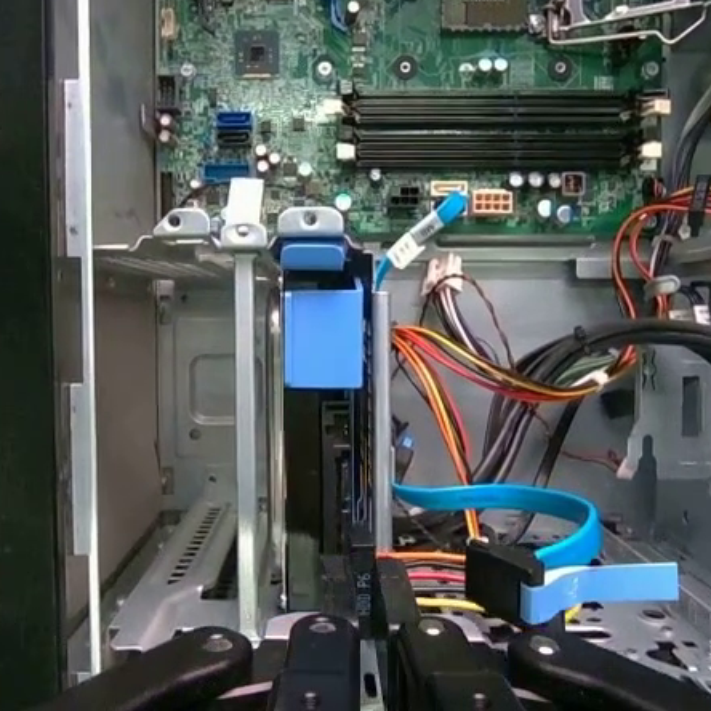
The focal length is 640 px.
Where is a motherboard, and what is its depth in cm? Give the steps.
Pixel: (377, 79)
Edges: (156, 92), (646, 92)
Size in the image = 646 - 156 = 490 px
True size ≈ 22.8 cm
Depth = focal length · true size / size in the image = 640 · 22.8 / 490 = 29.8 cm
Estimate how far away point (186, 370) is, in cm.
32.5
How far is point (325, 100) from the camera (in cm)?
30.4
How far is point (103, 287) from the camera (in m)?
0.237
